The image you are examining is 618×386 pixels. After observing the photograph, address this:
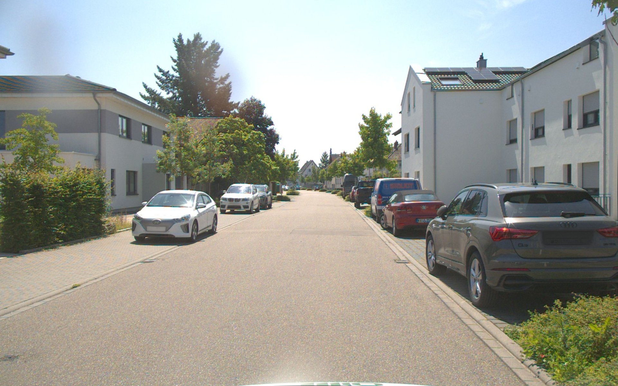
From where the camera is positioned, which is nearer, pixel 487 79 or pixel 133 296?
pixel 133 296

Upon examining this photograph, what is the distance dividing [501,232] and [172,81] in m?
71.2

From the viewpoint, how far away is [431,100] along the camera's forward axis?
3320 cm

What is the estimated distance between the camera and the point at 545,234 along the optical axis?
589 centimetres

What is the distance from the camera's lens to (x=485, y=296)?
6.87 metres

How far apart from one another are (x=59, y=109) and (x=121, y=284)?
897 inches

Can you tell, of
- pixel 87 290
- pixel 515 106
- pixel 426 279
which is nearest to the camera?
pixel 87 290

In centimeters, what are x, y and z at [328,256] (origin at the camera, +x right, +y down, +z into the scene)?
(34, 147, 1212)

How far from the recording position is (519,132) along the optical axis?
30.2 m

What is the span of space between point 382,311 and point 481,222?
5.68 feet

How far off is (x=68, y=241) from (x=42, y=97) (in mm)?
16524

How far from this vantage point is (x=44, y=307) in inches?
287

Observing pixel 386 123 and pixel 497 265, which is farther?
pixel 386 123

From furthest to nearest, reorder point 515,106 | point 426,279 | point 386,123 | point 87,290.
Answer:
point 515,106 > point 386,123 > point 426,279 > point 87,290

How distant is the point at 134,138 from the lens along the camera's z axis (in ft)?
107

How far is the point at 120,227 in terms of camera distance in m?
18.7

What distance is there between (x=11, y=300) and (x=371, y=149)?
70.7ft

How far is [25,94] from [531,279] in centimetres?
2870

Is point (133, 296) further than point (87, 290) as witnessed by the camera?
No

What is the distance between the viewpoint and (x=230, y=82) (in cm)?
7512

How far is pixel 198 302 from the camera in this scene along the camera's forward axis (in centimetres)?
728

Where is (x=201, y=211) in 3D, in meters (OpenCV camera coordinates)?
(-3.53, 0.63, 16.21)

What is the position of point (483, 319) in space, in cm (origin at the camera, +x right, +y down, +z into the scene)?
(206, 150, 631)
